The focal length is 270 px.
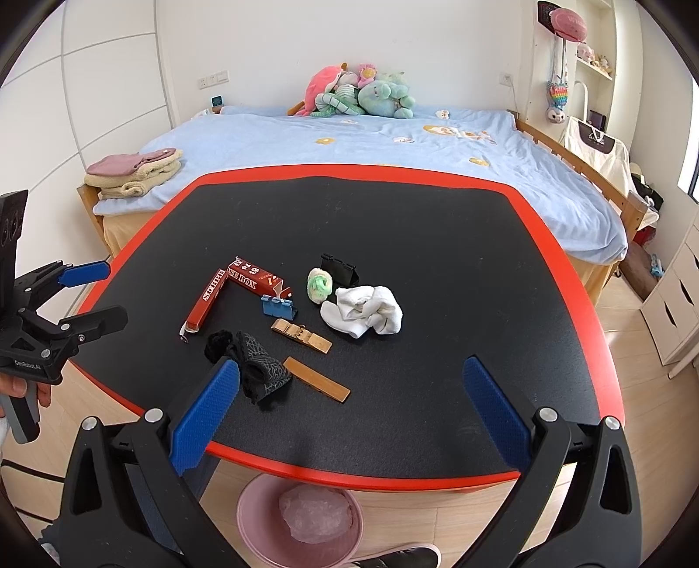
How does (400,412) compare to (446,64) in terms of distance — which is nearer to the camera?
(400,412)

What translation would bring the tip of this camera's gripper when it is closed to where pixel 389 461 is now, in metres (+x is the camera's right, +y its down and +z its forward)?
(0.028, 0.089, 0.030)

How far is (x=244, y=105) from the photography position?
1364 mm

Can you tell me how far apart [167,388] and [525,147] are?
4.458 feet

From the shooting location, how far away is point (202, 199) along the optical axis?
0.452 metres

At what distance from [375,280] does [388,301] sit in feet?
0.250

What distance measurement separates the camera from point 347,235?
0.343m

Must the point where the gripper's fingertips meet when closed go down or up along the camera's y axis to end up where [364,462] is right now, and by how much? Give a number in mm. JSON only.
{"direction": "down", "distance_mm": 89}

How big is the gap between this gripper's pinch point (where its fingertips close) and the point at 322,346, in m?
0.102

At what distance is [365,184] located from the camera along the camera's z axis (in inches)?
17.74

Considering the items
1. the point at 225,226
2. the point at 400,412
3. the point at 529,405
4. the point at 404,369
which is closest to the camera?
the point at 529,405

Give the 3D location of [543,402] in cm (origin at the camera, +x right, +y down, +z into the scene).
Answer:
(17.1, 10.4, 17.3)

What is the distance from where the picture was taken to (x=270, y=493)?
40.3cm

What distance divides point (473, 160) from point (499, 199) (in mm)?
420

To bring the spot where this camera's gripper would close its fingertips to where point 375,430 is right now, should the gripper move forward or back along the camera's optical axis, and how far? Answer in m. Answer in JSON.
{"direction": "forward", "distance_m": 0.048}

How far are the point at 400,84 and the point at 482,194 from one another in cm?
106.7

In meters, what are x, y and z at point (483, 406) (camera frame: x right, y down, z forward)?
(0.051, 0.046, 0.085)

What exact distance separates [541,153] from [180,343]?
1287mm

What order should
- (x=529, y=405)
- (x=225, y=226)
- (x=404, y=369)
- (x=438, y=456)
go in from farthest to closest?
(x=225, y=226), (x=404, y=369), (x=438, y=456), (x=529, y=405)

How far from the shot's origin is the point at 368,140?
839 mm

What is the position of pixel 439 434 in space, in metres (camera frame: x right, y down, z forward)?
(0.068, 0.112, 0.170)

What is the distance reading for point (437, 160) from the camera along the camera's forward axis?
710mm

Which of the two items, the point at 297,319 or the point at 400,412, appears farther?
the point at 297,319

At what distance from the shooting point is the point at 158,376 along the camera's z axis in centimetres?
20.3

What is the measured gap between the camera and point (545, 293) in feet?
0.853

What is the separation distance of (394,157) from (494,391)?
755 millimetres

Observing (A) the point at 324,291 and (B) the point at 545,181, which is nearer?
(A) the point at 324,291
